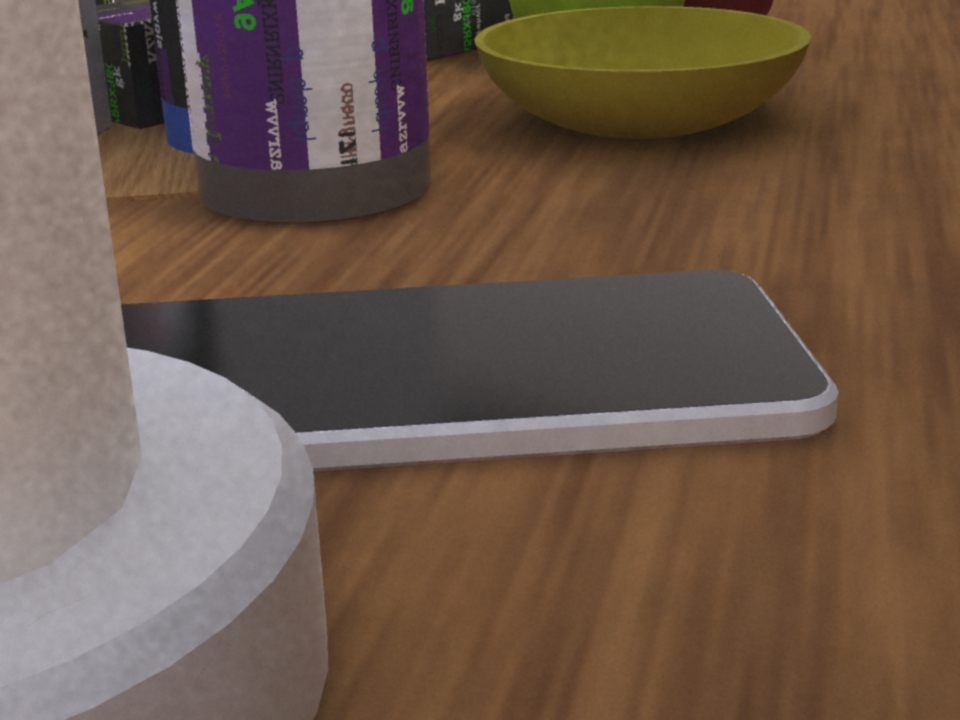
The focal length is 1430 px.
**Taking the phone at pixel 507,366 as the reference, how far behind it is the bowl at pixel 642,46 in depth? (in centimeters)**
24.6 centimetres

**How far is pixel 257,363 from me, looking through this camera? (in centimeters)**
29.1 centimetres

**Need the camera-distance difference: pixel 273,28 minus pixel 626,425. (in centimeters)**
11.0 centimetres

